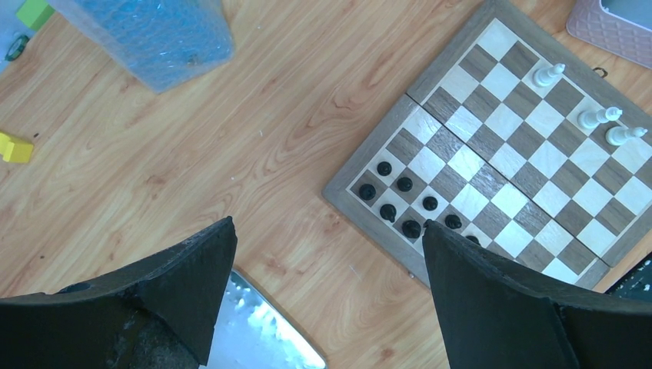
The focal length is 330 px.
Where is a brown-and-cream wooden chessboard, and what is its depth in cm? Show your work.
Location: (544, 190)
Edge pixels: (407, 91), (614, 265)
Size in the image = √((614 − 407)² + (265 − 91)²) = 270 px
Actual size ≈ 28.6 cm
Depth = focal length × actual size ÷ size in the image = 330 × 28.6 ÷ 270 = 35.0 cm
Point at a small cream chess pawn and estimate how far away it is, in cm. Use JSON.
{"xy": [544, 77], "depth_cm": 33.8}
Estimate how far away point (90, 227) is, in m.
0.42
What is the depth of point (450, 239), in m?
0.12
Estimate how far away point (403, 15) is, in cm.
38.2
